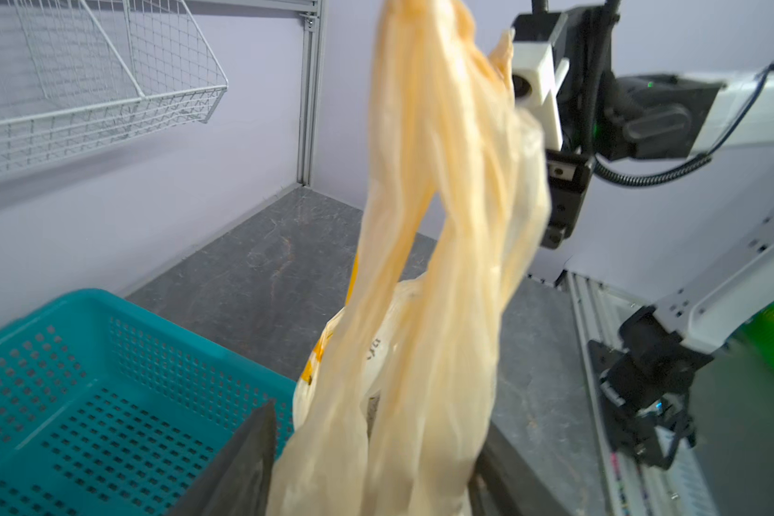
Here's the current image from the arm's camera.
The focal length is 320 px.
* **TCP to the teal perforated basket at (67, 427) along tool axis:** 0.168 meters.
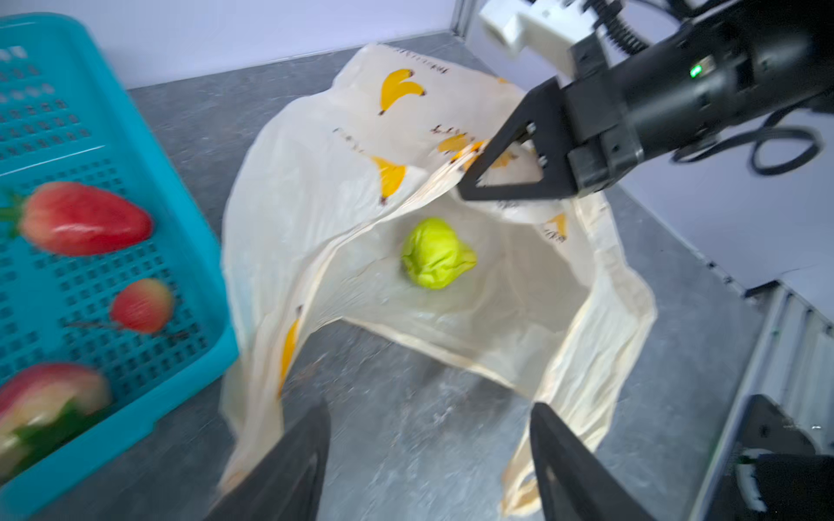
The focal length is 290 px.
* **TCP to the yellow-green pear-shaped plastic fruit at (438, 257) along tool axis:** 0.193 meters.
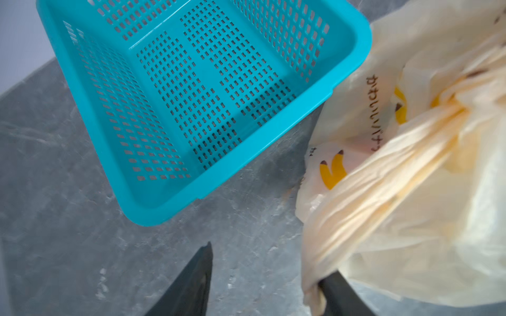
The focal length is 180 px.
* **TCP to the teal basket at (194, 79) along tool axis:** 0.255 meters.
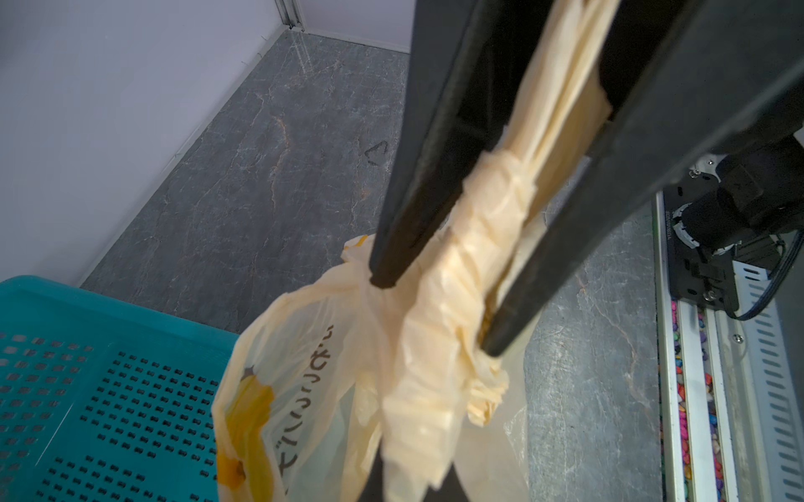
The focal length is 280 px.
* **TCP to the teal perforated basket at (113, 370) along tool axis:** 0.174 meters.
